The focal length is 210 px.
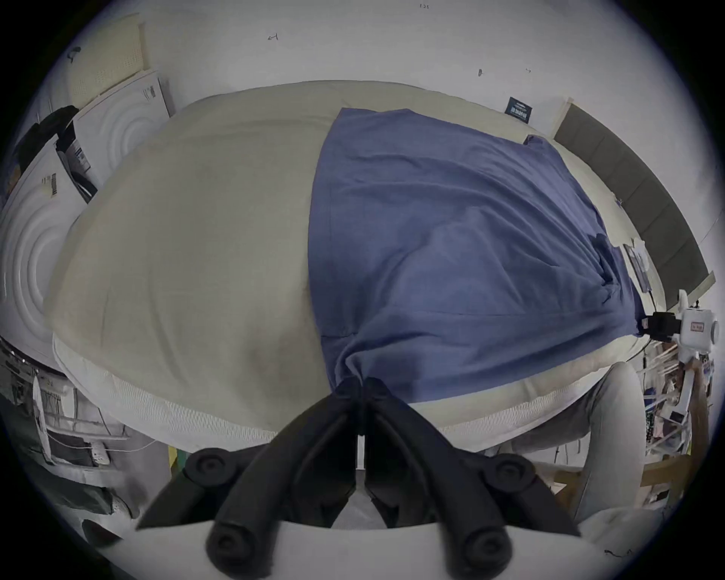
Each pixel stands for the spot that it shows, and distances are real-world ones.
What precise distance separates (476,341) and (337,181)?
0.746 ft

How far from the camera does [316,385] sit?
0.159 m

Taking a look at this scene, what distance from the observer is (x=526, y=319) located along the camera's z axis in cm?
20.1

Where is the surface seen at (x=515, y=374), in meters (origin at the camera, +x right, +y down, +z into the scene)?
(0.162, 0.089, 0.179)

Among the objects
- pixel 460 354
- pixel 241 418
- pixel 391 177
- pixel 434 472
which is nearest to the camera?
pixel 434 472

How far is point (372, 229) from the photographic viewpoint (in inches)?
8.08

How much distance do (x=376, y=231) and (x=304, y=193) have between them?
0.091m

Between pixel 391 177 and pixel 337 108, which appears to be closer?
pixel 391 177

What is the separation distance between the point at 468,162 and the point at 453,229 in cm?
17.3

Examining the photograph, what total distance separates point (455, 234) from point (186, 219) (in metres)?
0.314

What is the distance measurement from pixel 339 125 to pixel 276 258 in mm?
284

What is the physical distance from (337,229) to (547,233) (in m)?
0.302

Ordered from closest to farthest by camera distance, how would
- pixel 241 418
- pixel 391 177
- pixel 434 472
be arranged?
pixel 434 472 → pixel 241 418 → pixel 391 177

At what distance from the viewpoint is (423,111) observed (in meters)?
0.399

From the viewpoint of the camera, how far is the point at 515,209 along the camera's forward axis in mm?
239

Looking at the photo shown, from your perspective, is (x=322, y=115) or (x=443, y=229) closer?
(x=443, y=229)

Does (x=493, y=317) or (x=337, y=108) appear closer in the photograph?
(x=493, y=317)

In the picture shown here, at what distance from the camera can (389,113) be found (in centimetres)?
32.7

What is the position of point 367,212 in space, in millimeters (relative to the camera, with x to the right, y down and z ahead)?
(5, -80, 211)

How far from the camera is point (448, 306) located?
0.197 m

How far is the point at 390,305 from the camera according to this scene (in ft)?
0.605

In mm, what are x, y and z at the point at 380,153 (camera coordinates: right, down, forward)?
(25, -189, 257)

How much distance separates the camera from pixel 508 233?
222mm
